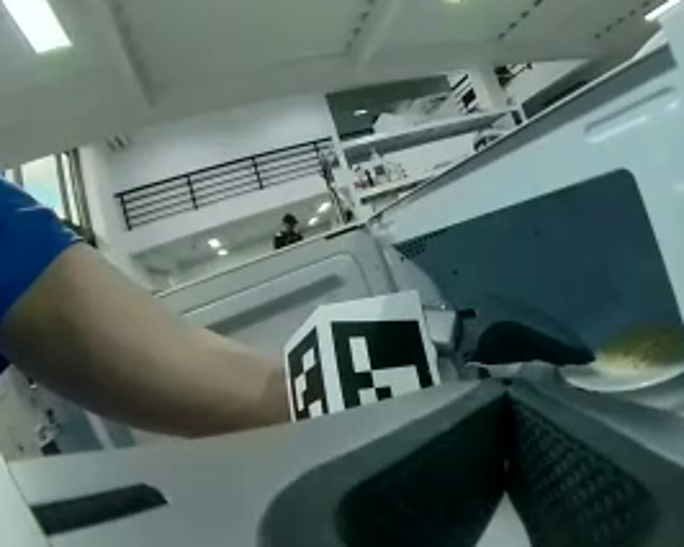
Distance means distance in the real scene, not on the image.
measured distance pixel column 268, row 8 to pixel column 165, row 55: 0.86 meters
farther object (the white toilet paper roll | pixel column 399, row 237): no white toilet paper roll in view
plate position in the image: column 639, row 363
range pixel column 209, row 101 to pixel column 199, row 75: 0.24 meters
